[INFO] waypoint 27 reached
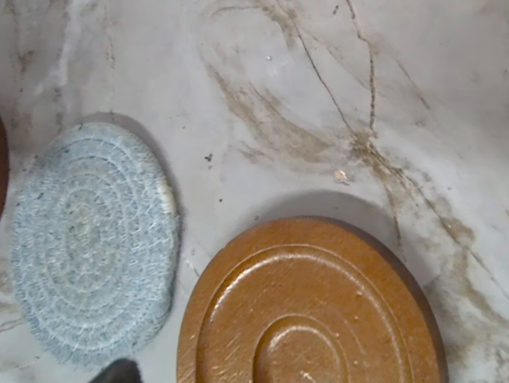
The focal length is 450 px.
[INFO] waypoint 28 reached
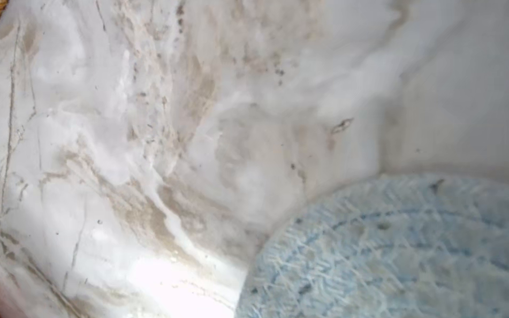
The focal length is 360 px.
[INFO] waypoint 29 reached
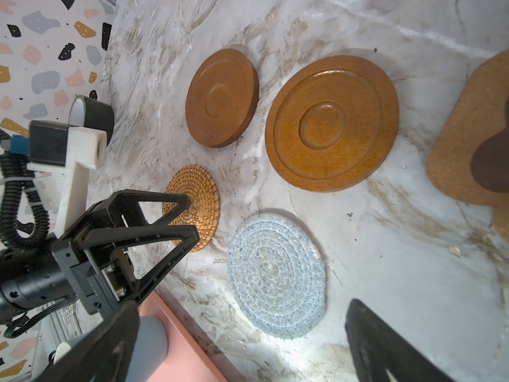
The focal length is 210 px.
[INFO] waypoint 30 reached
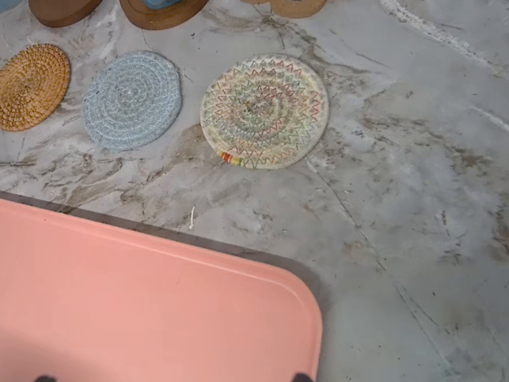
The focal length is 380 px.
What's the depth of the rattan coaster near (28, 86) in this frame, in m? 0.382 m.
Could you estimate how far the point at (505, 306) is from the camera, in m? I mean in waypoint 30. 0.274 m.
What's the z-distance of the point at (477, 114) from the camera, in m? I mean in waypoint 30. 0.318 m.
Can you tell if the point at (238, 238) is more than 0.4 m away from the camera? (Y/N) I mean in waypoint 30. N.
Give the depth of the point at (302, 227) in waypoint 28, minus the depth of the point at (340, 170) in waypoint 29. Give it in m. -0.074 m.
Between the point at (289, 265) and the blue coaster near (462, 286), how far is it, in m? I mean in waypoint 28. 0.040 m.
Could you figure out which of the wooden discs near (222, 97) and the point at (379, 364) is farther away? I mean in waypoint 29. The wooden discs near (222, 97).
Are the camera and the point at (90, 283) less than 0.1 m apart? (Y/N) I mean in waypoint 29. N.
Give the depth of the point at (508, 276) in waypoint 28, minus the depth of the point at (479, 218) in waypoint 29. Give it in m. -0.055 m.
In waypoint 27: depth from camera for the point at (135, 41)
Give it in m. 0.239 m.
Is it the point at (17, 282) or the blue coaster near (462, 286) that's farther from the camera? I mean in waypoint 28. The point at (17, 282).
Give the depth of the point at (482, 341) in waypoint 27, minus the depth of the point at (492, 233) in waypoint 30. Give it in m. -0.138 m.
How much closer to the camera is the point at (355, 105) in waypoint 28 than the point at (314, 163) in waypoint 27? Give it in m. 0.080 m.
